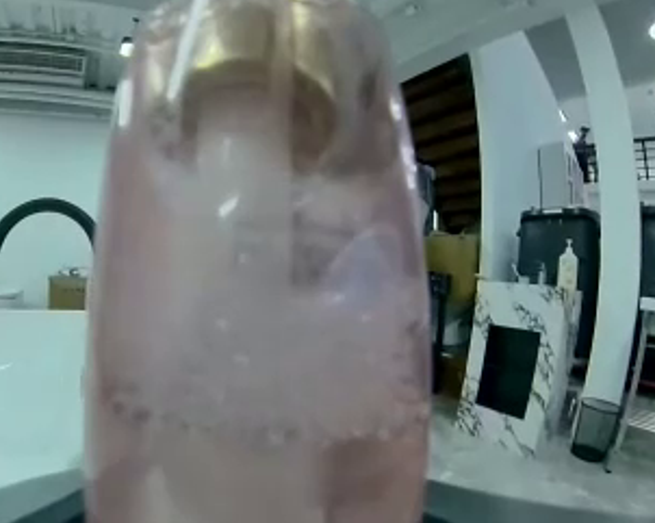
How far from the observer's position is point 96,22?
2018 mm

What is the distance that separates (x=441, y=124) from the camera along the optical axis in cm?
349.8

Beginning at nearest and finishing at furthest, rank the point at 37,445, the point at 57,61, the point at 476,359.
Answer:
the point at 37,445 → the point at 476,359 → the point at 57,61

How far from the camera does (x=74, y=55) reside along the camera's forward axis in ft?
6.958

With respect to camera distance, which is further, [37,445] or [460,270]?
[460,270]

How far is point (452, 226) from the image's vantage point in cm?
466.7

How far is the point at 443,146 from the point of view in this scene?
12.163 ft

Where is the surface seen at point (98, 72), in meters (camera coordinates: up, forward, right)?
(2.110, 2.681, -2.222)

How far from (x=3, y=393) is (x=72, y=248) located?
269.2 cm

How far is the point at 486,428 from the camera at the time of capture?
163.8 centimetres

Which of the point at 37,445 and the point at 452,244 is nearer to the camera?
the point at 37,445

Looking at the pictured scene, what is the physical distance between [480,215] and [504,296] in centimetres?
277.4

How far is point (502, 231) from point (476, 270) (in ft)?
1.201

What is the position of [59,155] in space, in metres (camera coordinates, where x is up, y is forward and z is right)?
(1.248, 2.648, -2.708)

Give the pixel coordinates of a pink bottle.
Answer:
(254, 400)

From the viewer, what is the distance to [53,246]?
259.8 cm

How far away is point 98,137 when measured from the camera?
2.930 m

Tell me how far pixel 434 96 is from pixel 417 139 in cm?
57.5
